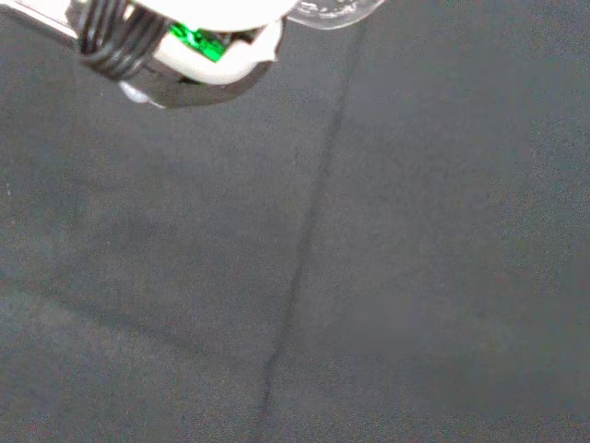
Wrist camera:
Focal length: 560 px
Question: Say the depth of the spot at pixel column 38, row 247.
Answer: Around 27.8 centimeters.

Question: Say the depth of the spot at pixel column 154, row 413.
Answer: Around 26.7 centimeters.

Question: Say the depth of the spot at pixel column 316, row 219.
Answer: Around 33.4 centimeters.

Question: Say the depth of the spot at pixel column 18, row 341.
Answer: Around 26.0 centimeters.

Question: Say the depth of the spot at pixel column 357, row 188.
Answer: Around 35.1 centimeters.

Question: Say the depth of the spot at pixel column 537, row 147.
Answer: Around 41.6 centimeters.

